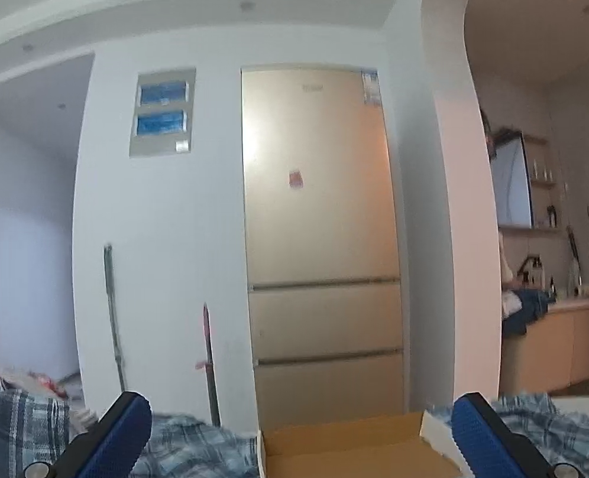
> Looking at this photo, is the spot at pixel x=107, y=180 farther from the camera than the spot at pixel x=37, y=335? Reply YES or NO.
NO
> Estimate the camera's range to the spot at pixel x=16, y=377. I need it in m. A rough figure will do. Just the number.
0.4
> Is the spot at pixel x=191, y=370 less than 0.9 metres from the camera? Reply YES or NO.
NO
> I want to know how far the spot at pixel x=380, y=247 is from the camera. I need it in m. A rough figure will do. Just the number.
1.2
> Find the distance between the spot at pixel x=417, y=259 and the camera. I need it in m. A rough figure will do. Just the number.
1.6
